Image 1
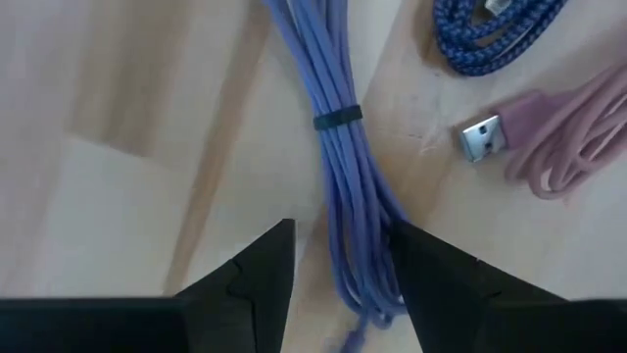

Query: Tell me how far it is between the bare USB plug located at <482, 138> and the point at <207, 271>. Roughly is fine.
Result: As the crow flies, the bare USB plug located at <482, 138> to the point at <207, 271> is 11 cm.
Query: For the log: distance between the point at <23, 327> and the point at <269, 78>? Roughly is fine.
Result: From the point at <23, 327> to the point at <269, 78> it is 9 cm.
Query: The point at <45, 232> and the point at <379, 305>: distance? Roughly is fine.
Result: The real-world distance between the point at <45, 232> and the point at <379, 305> is approximately 13 cm.
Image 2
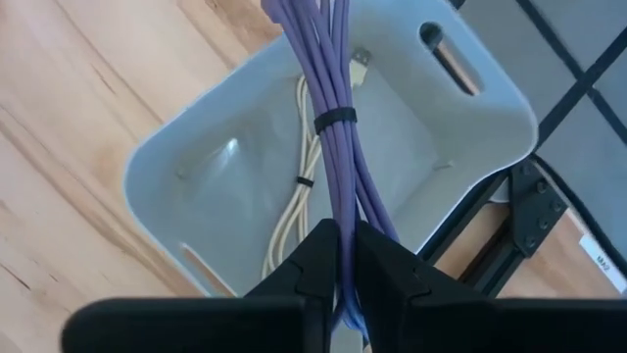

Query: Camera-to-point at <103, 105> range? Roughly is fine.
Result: The camera is separated from the point at <103, 105> by 20 cm.
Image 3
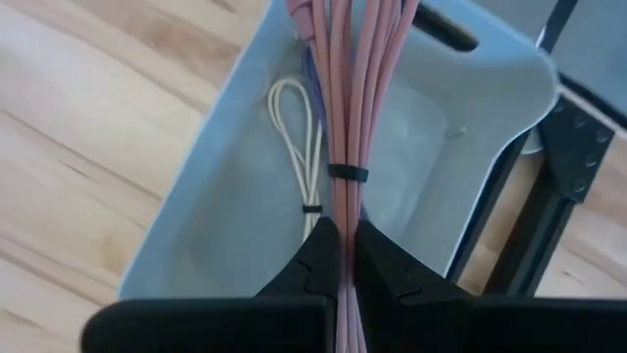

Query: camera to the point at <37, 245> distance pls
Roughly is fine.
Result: Measured from the camera, the point at <37, 245> is 18 cm away.
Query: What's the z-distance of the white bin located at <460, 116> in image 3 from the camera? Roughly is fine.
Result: The white bin located at <460, 116> in image 3 has a depth from the camera of 21 cm.
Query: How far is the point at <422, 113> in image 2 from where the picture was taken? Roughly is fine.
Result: Looking through the camera, the point at <422, 113> in image 2 is about 24 cm away.
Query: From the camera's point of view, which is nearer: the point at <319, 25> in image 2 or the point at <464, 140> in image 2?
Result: Of the point at <319, 25> in image 2 and the point at <464, 140> in image 2, the one in front from the camera's view is the point at <319, 25> in image 2.
